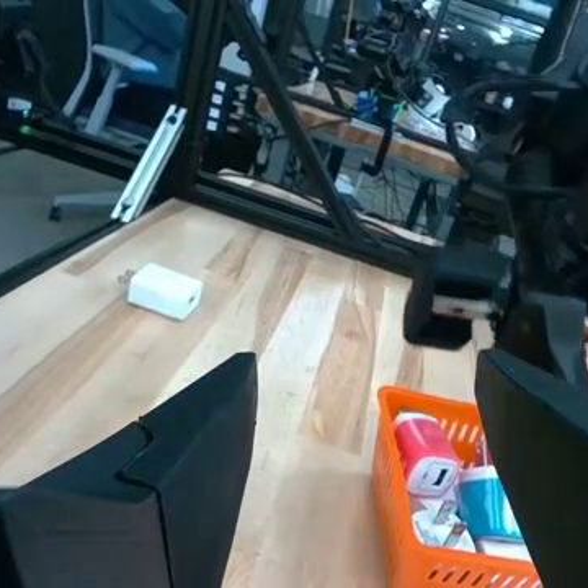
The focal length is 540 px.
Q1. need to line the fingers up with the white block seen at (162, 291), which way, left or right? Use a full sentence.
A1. Horizontally, the white block seen at (162, 291) is offset from the gripper to the left.

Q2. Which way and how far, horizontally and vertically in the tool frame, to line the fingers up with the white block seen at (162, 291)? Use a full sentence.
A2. In gripper coordinates, pointing the fingers straight at the white block seen at (162, 291) calls for a shift of 13.9 centimetres left and 9.1 centimetres down.

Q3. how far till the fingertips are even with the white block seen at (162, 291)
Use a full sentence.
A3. In the pointing direction, the distance still to close between the jaws and the white block seen at (162, 291) is 28.8 centimetres.

